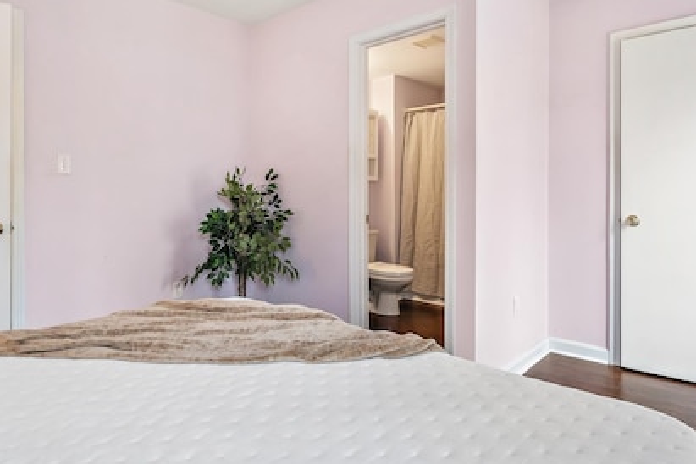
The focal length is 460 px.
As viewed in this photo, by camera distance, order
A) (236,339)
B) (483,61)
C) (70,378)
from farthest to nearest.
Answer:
1. (483,61)
2. (236,339)
3. (70,378)

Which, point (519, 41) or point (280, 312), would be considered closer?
point (280, 312)

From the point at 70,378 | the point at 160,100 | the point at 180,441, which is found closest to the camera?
the point at 180,441

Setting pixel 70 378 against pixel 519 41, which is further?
pixel 519 41

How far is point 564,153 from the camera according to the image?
3.21m

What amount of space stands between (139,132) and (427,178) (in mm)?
2838

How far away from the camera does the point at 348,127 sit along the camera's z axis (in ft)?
9.95

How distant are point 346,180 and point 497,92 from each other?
1073 mm

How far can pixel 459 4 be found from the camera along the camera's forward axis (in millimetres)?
2431

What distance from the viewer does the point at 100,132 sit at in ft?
9.10

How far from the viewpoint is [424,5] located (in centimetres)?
256

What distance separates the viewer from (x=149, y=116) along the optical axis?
302cm

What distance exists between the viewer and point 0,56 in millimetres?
2216

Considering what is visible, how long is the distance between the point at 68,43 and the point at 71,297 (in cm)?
153

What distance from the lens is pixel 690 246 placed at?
111 inches

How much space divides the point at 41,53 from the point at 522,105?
2.88 meters

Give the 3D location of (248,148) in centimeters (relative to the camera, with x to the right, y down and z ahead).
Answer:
(-82, -69, 366)

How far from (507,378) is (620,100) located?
7.98 ft

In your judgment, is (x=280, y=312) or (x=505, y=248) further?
(x=505, y=248)

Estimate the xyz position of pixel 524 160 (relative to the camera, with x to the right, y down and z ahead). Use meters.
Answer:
(1.09, -0.46, 2.95)

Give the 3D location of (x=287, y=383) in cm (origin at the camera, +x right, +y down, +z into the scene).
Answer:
(-16, 39, 124)

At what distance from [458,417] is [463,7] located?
6.98ft

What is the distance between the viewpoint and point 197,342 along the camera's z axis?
150 cm
